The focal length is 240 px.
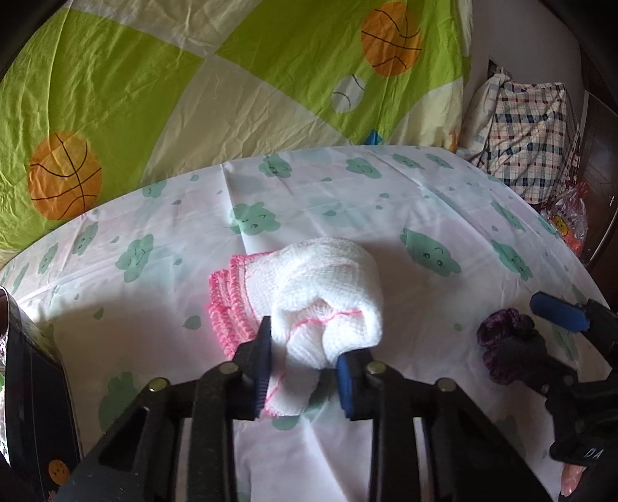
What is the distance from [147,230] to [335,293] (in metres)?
0.225

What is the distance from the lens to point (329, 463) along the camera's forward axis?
0.086 metres

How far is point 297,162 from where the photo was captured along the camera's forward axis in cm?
31.1

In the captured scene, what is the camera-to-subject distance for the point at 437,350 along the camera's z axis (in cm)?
12.8

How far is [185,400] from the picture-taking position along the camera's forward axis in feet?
0.216

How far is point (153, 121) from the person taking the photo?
21.9cm

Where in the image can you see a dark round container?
(35,386)

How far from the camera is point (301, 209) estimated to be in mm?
229

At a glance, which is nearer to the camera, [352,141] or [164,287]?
[164,287]

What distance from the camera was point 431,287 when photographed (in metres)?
0.164

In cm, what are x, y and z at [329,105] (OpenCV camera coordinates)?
(4.3, -24.8, 30.9)

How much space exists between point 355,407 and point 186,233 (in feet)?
0.679

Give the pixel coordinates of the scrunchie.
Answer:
(502, 332)

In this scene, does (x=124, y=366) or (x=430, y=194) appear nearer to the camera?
(x=124, y=366)

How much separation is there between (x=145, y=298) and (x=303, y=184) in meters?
0.207

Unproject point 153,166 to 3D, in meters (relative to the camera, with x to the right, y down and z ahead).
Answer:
(-0.214, -0.141, 0.271)

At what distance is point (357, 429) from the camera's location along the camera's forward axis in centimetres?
9.9

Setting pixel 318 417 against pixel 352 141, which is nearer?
pixel 318 417

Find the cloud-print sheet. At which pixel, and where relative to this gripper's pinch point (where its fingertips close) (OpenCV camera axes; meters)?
(348,201), offset (0.049, -0.101, 0.111)

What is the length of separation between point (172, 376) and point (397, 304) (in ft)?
0.511
